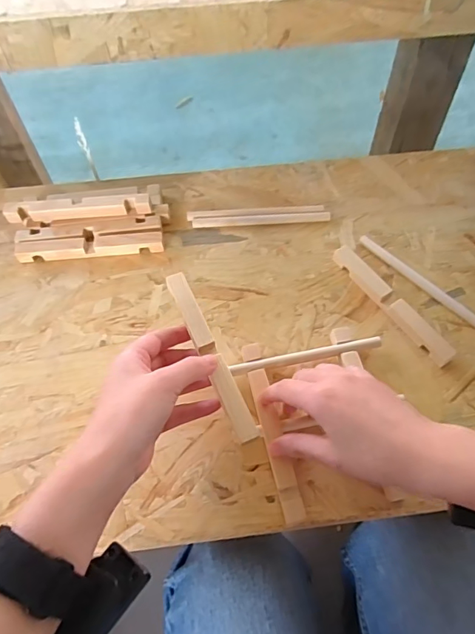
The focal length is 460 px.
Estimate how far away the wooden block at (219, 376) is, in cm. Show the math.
Edges: (173, 274), (251, 440)
Physical size ≈ 14.4 cm
Size in the image = √((251 - 173)² + (440 - 274)²) = 183 px
Distance from the camera = focal length · physical size / size in the image = 460 · 14.4 / 183 = 36.2 cm
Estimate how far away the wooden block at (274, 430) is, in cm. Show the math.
Edges: (249, 344), (298, 525)
Physical size ≈ 15.4 cm
Size in the image = √((298 - 249)² + (525 - 344)²) = 188 px
Distance from the camera = focal length · physical size / size in the image = 460 · 15.4 / 188 = 37.7 cm
